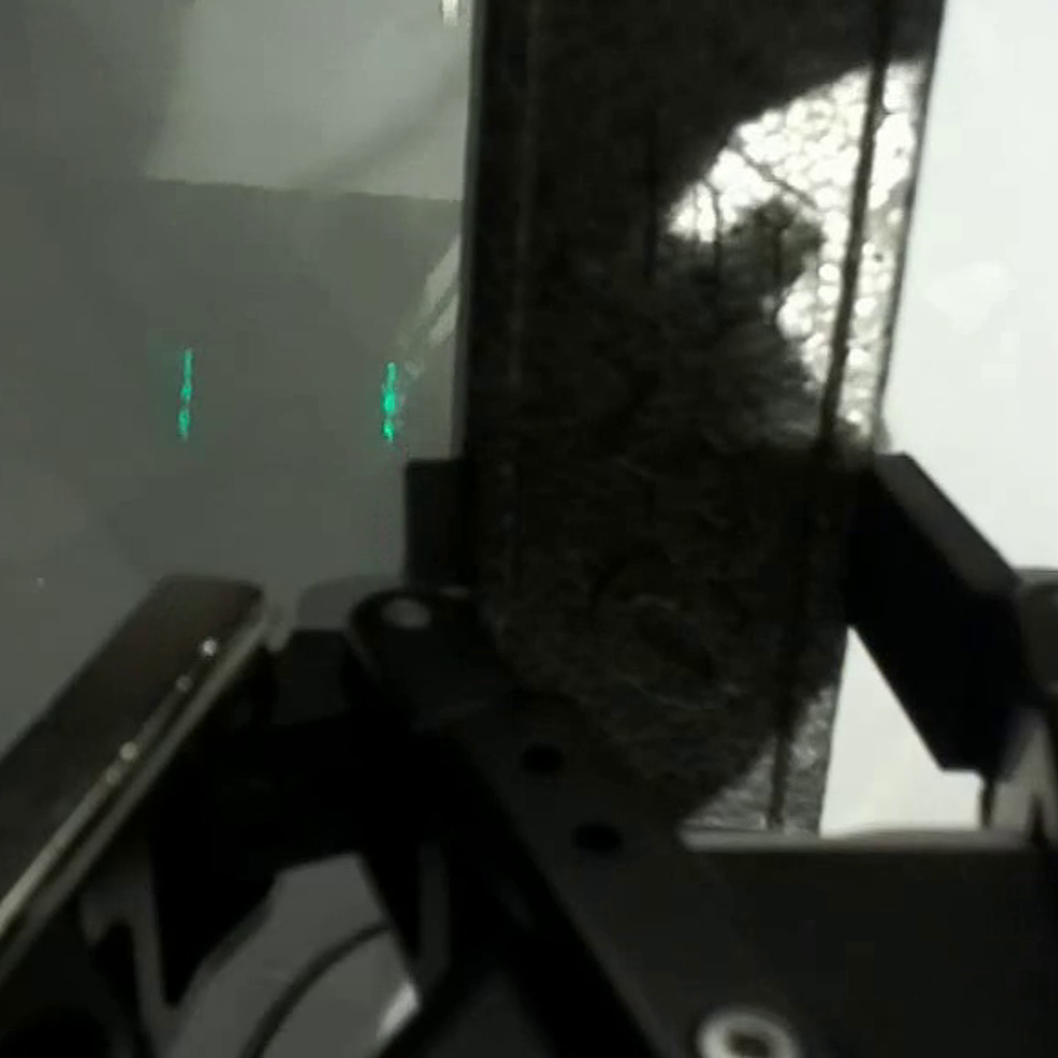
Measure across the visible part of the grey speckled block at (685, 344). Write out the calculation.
True span ≈ 4.7 cm
Edges: (470, 333), (886, 355)
Span in the image = sqrt((886 - 470)^2 + (355 - 333)^2) = 417 px
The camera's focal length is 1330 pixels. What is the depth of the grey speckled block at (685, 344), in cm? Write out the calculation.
Distance = focal length * true span / span in the image = 1330 * 4.7 / 417 = 15.0 cm
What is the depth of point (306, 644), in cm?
12.6
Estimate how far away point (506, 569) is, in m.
0.157
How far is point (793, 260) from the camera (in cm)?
14.7
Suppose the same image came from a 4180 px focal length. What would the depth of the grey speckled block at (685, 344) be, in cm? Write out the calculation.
Distance = focal length * true span / span in the image = 4180 * 4.7 / 417 = 47.1 cm
